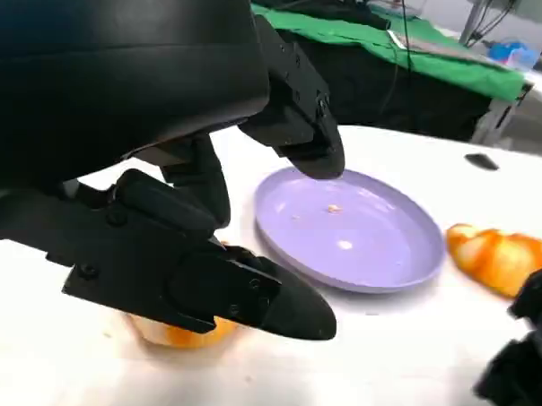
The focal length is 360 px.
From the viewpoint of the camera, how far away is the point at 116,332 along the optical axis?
9.52 inches

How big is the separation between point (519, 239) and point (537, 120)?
3039 millimetres

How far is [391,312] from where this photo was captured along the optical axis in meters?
0.30

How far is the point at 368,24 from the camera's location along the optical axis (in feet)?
3.45

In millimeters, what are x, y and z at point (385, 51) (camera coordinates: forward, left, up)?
(825, -270, 360)

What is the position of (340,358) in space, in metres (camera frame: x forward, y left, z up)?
(0.256, -0.051, -0.114)

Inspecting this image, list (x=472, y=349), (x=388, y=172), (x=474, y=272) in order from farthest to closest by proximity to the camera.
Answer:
1. (x=388, y=172)
2. (x=474, y=272)
3. (x=472, y=349)

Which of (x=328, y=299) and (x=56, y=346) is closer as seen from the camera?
(x=56, y=346)

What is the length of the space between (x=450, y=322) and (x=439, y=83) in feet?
2.43

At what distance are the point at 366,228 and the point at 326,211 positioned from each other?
48 mm

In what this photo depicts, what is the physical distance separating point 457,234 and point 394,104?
0.61m

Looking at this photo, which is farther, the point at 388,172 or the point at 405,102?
the point at 405,102

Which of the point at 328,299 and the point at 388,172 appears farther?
the point at 388,172

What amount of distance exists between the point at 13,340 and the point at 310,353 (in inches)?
7.74

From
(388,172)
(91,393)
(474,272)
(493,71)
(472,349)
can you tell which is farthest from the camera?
(493,71)

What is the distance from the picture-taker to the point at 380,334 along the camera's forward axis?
27.9 centimetres

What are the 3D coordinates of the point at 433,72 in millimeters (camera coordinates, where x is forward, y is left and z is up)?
(848, -396, 320)

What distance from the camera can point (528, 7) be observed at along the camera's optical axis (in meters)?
1.14

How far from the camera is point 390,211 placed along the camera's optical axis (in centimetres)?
41.0

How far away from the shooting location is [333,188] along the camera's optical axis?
0.43 metres

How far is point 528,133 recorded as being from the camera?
8.778 feet

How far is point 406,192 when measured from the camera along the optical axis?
478 millimetres

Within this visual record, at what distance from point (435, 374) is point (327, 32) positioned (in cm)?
77.4
